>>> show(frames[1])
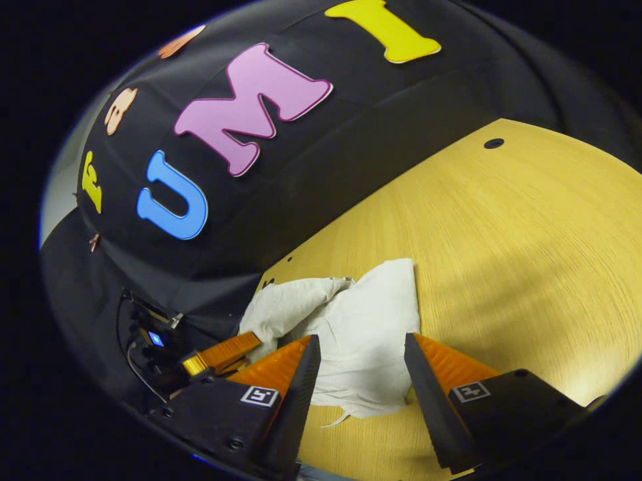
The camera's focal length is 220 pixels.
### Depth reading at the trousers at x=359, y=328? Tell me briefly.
Estimated at 27.4 centimeters.

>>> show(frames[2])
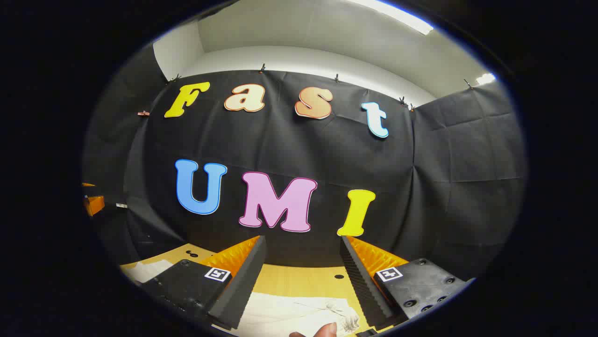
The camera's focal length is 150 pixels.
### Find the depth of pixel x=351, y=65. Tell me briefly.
Looks like 97.9 centimeters.

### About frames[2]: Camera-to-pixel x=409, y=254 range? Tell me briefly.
Close to 59.5 centimeters.

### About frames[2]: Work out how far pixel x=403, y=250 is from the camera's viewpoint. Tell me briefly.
63.2 centimeters.

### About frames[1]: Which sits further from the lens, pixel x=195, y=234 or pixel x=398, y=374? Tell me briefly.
Pixel x=195, y=234, I'd say.

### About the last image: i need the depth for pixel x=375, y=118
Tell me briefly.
70.4 centimeters from the camera.

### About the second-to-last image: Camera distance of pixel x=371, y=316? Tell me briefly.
The camera is 27.1 centimeters from pixel x=371, y=316.

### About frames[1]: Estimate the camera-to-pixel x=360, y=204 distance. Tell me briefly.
66.2 centimeters from the camera.

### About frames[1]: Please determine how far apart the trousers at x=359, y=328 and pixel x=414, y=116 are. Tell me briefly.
The distance is about 57.3 centimeters.

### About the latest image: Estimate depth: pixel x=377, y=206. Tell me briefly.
Roughly 69.5 centimeters.

